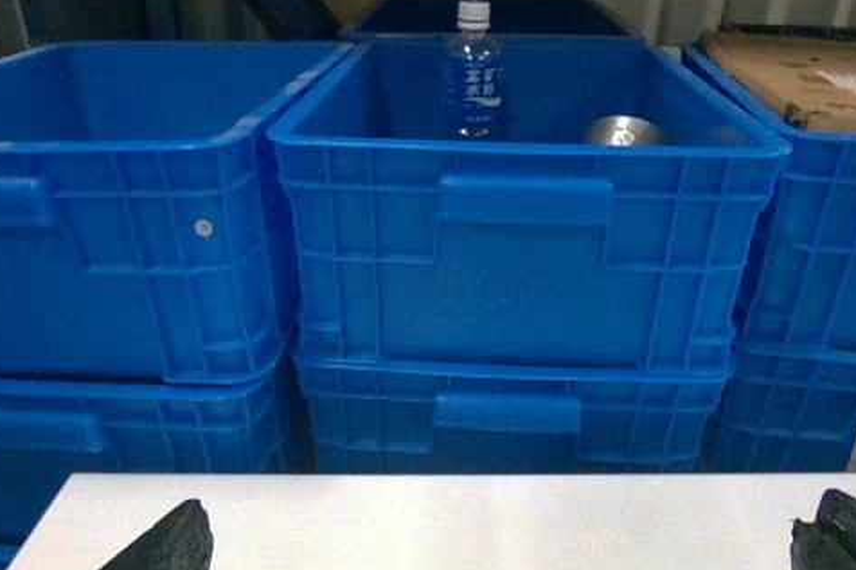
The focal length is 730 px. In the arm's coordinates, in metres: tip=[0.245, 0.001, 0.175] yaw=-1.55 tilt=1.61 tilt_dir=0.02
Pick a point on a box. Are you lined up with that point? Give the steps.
Box: pixel (387, 418)
Going straight down, the gripper lands: below the image
Error right in the image: about -0.054 m
Error up in the image: about 0.367 m
Image right, in the arm's axes = (cos(yaw), sin(yaw)) = (cos(-1.55), sin(-1.55)) = (0.021, -1.000)
Image up, in the arm's axes = (-sin(yaw), cos(yaw)) = (1.000, 0.021)
Move = error right * image right + error up * image up = -0.054 * (0.021, -1.000) + 0.367 * (1.000, 0.021) = (0.366, 0.062) m
Target = tip + move = (0.245, 0.001) + (0.366, 0.062) = (0.611, 0.063) m
Distance to move = sqrt(0.366^2 + 0.062^2) = 0.371 m
Lined up (within 0.02 m)? 0.371 >= 0.02, so no
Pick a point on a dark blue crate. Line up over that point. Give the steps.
Dark blue crate: pixel (538, 247)
Going straight down, the gripper lands: below the image
Error right in the image: about 0.047 m
Error up in the image: about 0.355 m
Image right, in the arm's axes = (cos(yaw), sin(yaw)) = (cos(-1.55), sin(-1.55)) = (0.021, -1.000)
Image up, in the arm's axes = (-sin(yaw), cos(yaw)) = (1.000, 0.021)
Move = error right * image right + error up * image up = 0.047 * (0.021, -1.000) + 0.355 * (1.000, 0.021) = (0.356, -0.040) m
Target = tip + move = (0.245, 0.001) + (0.356, -0.040) = (0.601, -0.039) m
Distance to move = sqrt(0.356^2 + (-0.040)^2) = 0.358 m
Lined up before the move (within 0.02 m)? 0.358 >= 0.02, so no
